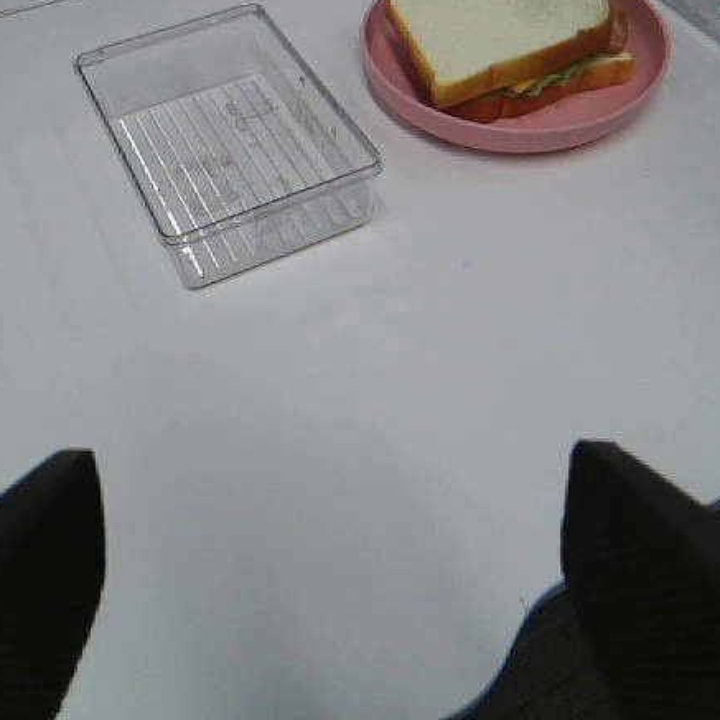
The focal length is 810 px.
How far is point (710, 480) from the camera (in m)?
0.381
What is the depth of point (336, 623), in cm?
34.5
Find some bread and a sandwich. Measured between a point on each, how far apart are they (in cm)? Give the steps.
Bread: at (608, 70), depth ≈ 55.2 cm
Sandwich: at (503, 37), depth ≈ 52.8 cm
Offset in the image plane ≈ 7.7 cm
Depth offset = 55.2 − 52.8 = 2.4 cm
Total distance = √(offset in the image plane² + depth offset²) = √(7.7² + 2.4²) = 8.1 cm
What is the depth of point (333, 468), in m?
0.391
